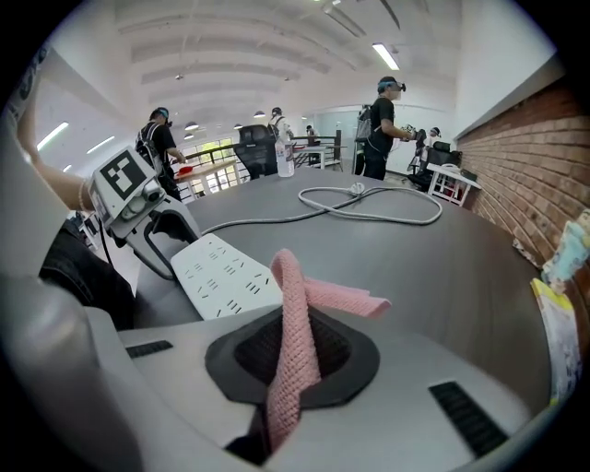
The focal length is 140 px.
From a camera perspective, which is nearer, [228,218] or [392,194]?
[228,218]

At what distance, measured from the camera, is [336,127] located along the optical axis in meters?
4.294

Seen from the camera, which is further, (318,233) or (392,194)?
(392,194)

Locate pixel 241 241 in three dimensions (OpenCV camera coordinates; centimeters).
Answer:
(-10.6, 1.5, 24.5)

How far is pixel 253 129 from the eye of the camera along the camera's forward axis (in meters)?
1.097

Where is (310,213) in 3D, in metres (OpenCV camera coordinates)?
(0.026, -0.044, 0.299)

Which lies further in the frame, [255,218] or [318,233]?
[255,218]

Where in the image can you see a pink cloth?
(298, 303)

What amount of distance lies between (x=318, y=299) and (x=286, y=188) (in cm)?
42.2

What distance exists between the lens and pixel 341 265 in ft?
0.605

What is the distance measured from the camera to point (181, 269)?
0.153 meters

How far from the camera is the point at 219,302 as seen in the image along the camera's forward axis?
11.9 cm

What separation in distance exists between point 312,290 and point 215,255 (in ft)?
0.461

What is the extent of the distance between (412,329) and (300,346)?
0.418ft

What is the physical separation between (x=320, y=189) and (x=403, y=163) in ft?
16.129

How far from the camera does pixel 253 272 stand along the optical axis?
0.149 metres

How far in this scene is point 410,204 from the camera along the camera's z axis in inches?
12.88

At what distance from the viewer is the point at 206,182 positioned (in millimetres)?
1351
